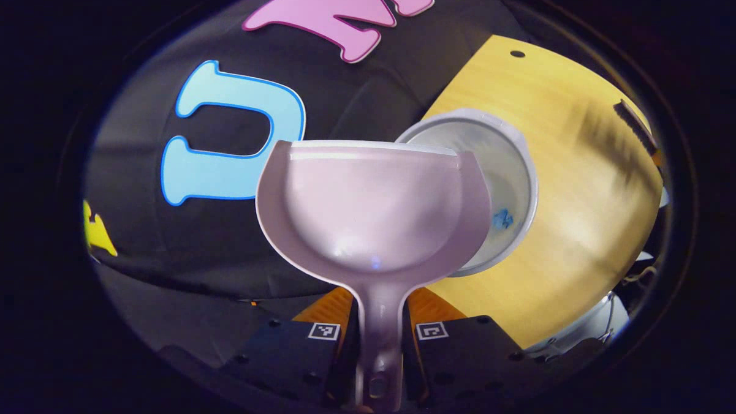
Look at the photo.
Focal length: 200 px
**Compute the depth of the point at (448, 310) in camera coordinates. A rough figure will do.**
Depth: 9 cm.

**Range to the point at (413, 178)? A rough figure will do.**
Maybe 16 cm.

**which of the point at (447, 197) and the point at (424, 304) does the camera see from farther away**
That's the point at (447, 197).

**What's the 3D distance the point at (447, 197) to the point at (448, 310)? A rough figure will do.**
I get 10 cm.

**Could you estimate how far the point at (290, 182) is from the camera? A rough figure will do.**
The depth is 16 cm.

